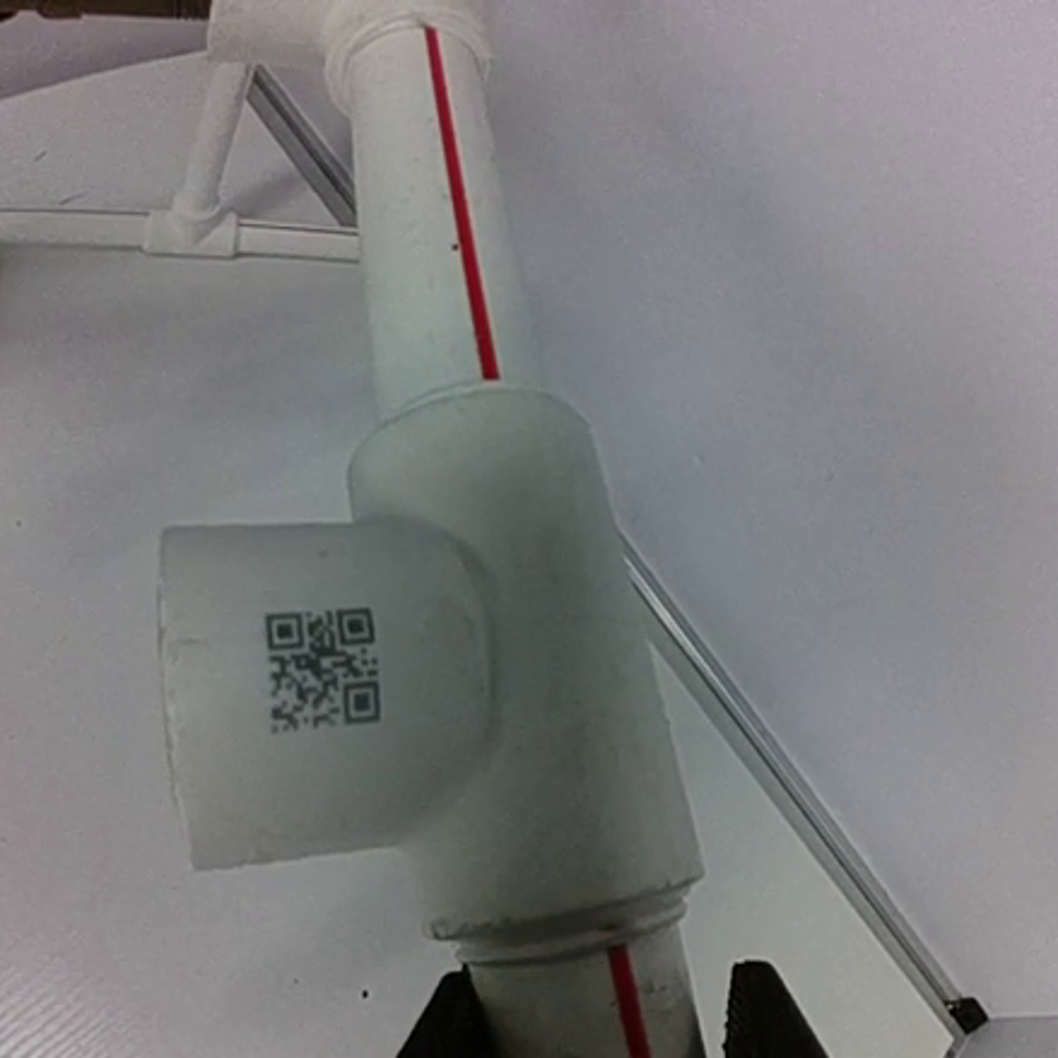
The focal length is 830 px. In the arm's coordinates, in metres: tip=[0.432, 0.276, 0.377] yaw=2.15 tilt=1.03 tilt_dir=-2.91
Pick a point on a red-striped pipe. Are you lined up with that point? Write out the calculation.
Red-striped pipe: pixel (435, 268)
Spot straight below the gripper: (632, 995)
Gap right in the picture ≈ -0.037 m
Gap up in the picture ≈ 0.093 m
Picture right, in the arm's axes = (cos(yaw), sin(yaw)) = (cos(2.15), sin(2.15)) = (-0.547, 0.837)
Picture up, in the arm's axes = (-sin(yaw), cos(yaw)) = (-0.837, -0.547)
Move = gap right × picture right + gap up × picture up = -0.037 × (-0.547, 0.837) + 0.093 × (-0.837, -0.547) = (-0.058, -0.082) m
Goal = tip + move = (0.432, 0.276) + (-0.058, -0.082) = (0.374, 0.194) m
Length of the move = √((-0.058)² + (-0.082)²) = 0.100 m
Lined up (within 0.02 m)? 0.100 ≥ 0.02, so no
